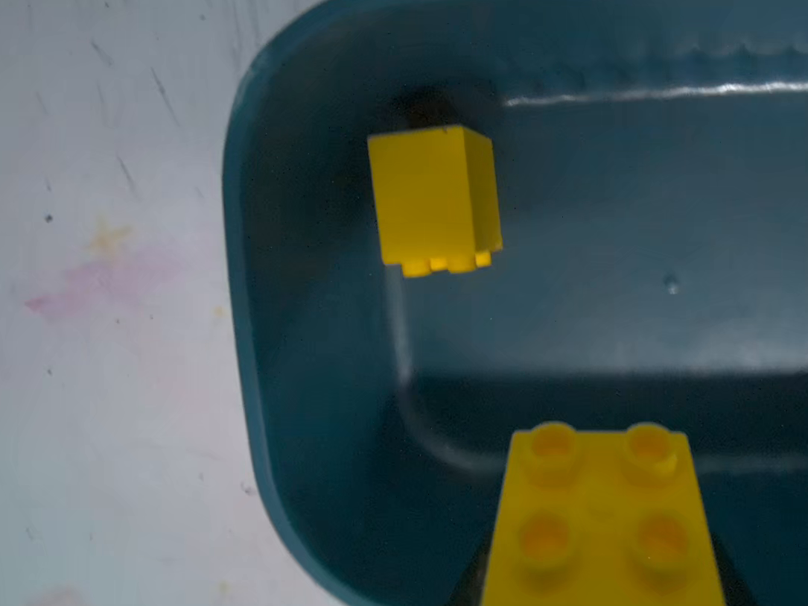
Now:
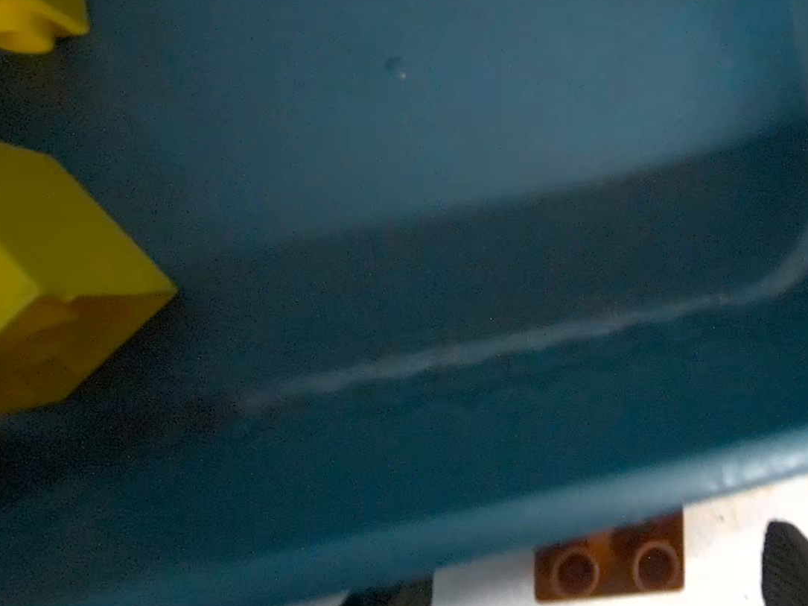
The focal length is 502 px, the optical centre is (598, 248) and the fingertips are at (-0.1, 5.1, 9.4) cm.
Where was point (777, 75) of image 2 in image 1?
out of view
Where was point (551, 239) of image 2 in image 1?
[758, 400]
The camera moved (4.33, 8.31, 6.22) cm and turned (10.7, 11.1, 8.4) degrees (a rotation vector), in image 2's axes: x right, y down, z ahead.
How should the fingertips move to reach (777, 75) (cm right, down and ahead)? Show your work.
Match in image 1: out of view, so can't triangulate
Estimated depth ≈ 13.4 cm
Right of the camera ≈ 4.8 cm
Down from the camera ≈ -4.3 cm
From the fingertips = (right, down, depth) − fingertips = (4.8, -4.3, 13.4) − (-0.1, 5.1, 9.4) = (4.9, -9.4, 4.0) cm
Between the fingers? no
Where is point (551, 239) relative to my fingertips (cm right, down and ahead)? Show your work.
Match in image 1: (758, 400)
Lens distortion: small
Corrected for the turn = (758, 400) rotated by (-10.7, -11.1, -8.4) degrees = (691, 480)
Disparity in y = 480 − 239 = 241 px
Pixels from centre = 480 − 248 = 232 px
Depth = (focal length × move down − pixels from centre × move ahead) / disparity = (502 × 8.31 − 232 × 6.22) / 241 = (4171.62 − 1443.04) / 241 = 2728.58 / 241 = 11.3 cm
Right of the camera = (x − centre x) × depth / focal length = (551 − 598) × 11.3 / 502 = -1.1 cm
Down from the camera = (y − centre y) × depth / focal length = (239 − 248) × 11.3 / 502 = -0.2 cm
From the fingertips = (right, down, depth) − fingertips = (-1.1, -0.2, 11.3) − (-0.1, 5.1, 9.4) = (-1.0, -5.3, 1.9) cm
Between the fingers? no
